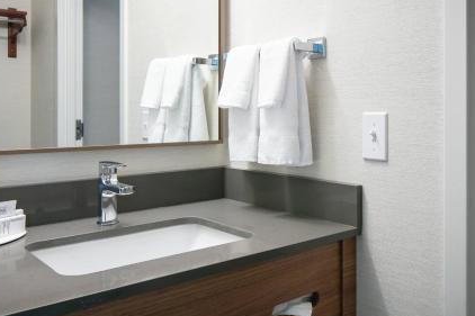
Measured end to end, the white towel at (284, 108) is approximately 0.3 meters.
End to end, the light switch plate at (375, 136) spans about 0.1 meters.
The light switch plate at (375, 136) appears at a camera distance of 1.5 meters.
